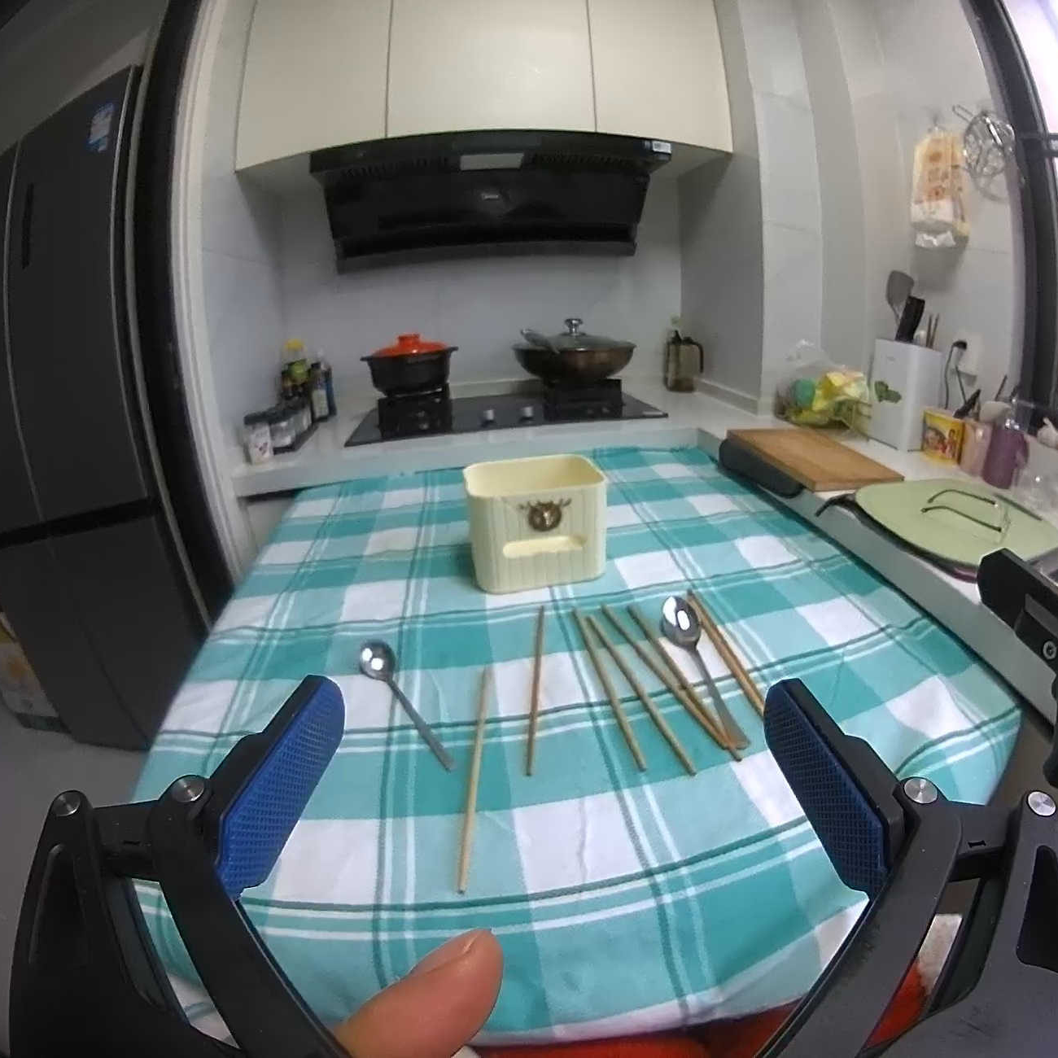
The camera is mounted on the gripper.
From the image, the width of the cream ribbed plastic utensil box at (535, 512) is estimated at 15 cm.
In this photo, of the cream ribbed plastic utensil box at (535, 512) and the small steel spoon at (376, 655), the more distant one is the cream ribbed plastic utensil box.
